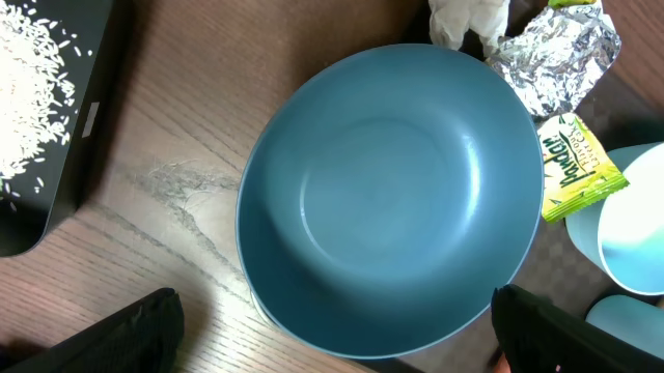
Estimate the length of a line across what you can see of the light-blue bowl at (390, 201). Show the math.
True span ≈ 19.7 cm
Edges: (282, 327), (496, 76)
Span in the image = √((496 - 282)² + (327 - 76)²) = 330 px
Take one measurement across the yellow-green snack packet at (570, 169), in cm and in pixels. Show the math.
True span ≈ 6.5 cm
Edges: (546, 122), (588, 204)
Span in the image = √((588 - 546)² + (204 - 122)²) = 92 px
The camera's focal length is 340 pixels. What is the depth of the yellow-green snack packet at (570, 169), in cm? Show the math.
Distance from the camera = focal length × true span / span in the image = 340 × 6.5 / 92 = 24.0 cm
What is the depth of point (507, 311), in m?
0.089
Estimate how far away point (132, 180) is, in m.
0.235
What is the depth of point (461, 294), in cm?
25.1
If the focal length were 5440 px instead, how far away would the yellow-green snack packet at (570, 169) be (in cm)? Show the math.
Distance from the camera = focal length × true span / span in the image = 5440 × 6.5 / 92 = 384.3 cm
